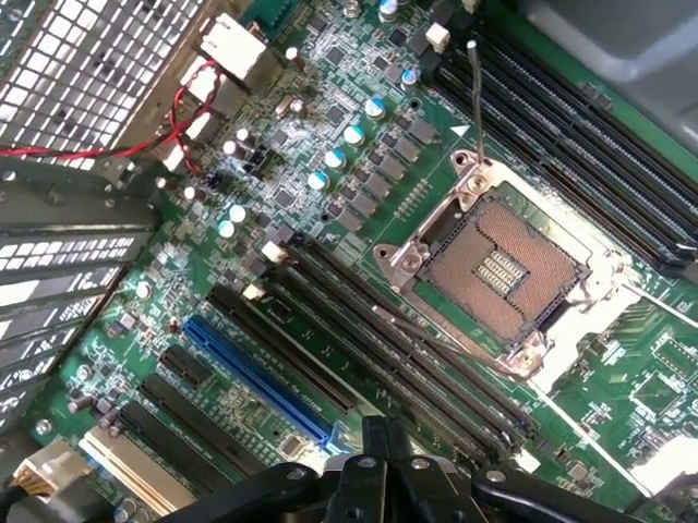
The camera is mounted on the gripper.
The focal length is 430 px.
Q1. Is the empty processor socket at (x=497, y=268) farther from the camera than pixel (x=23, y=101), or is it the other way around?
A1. the empty processor socket at (x=497, y=268)

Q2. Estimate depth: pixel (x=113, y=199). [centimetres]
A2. 19.8 cm

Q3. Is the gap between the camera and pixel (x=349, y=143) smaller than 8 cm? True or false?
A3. false

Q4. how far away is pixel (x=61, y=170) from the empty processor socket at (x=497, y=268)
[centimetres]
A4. 18.8 cm

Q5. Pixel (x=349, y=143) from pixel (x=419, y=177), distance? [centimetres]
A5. 3.6 cm

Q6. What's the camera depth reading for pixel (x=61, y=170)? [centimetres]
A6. 16.5 cm

